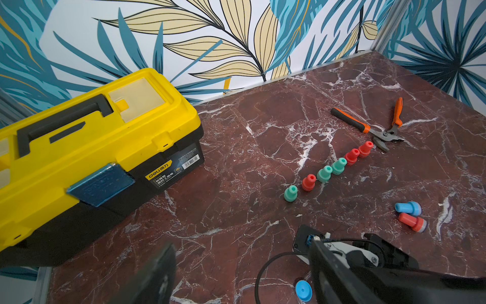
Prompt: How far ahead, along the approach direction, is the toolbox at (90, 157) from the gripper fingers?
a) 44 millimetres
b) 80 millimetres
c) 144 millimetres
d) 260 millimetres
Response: c)

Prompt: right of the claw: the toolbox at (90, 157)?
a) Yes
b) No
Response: b)

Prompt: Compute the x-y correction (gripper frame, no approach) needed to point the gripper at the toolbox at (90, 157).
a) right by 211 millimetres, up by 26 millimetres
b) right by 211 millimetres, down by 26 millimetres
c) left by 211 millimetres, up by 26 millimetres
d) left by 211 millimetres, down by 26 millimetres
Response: d)

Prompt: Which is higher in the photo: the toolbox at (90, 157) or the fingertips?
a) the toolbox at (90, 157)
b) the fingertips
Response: a)

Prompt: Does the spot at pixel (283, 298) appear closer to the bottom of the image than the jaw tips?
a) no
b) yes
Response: b)

